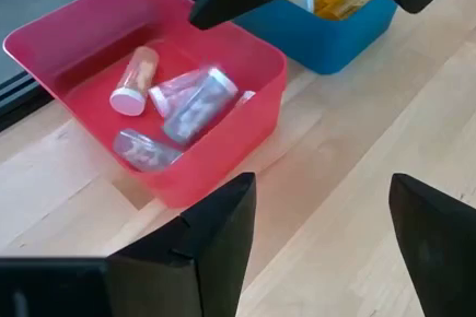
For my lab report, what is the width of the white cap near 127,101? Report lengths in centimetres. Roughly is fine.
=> 3 cm.
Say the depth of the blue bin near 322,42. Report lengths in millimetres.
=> 299 mm.
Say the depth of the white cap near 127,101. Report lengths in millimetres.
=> 289 mm.
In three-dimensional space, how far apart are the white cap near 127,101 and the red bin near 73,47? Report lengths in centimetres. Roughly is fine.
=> 7 cm.
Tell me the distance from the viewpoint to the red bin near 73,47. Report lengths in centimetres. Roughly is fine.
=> 29 cm.
